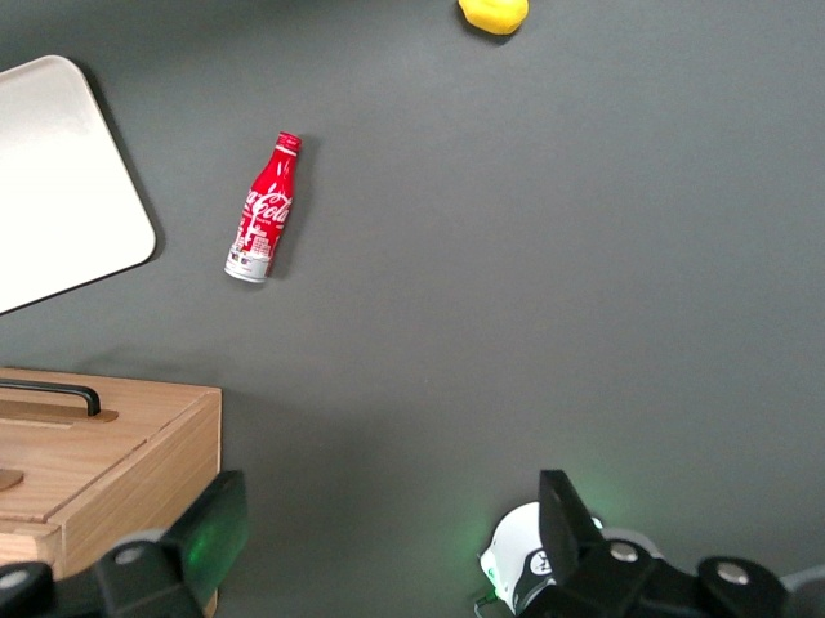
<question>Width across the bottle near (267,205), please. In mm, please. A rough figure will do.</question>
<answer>51 mm</answer>
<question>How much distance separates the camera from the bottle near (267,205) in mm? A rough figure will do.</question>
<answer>596 mm</answer>
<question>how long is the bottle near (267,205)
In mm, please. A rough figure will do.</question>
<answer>188 mm</answer>
